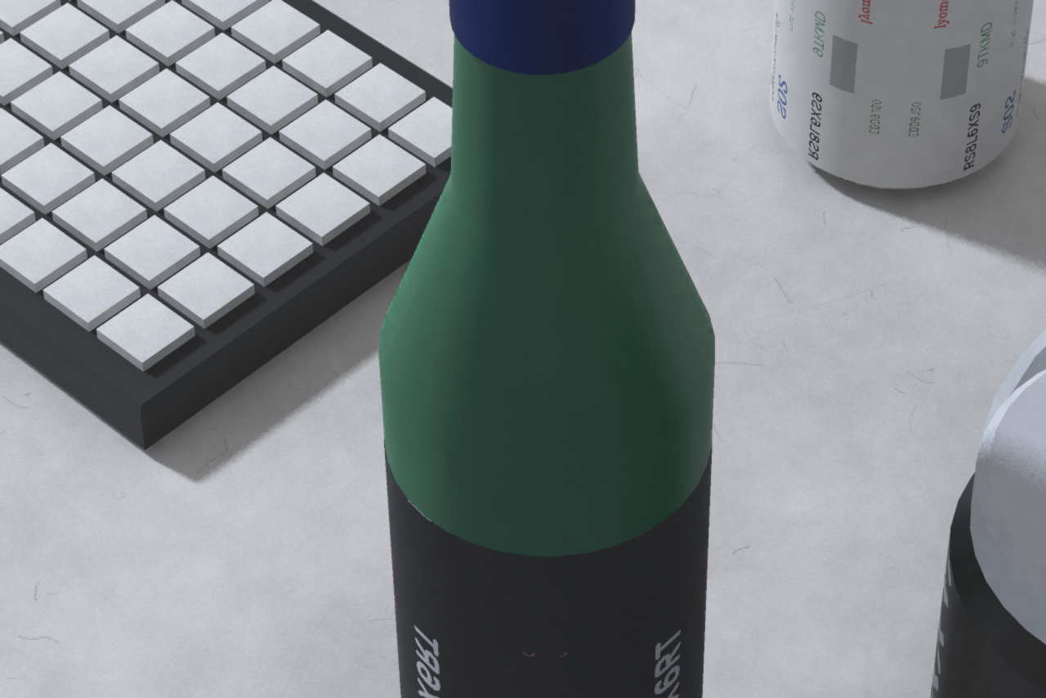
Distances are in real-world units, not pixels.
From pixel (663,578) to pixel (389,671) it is thirteen centimetres.
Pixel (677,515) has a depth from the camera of fifty-nine centimetres.
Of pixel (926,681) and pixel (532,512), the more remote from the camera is pixel (926,681).
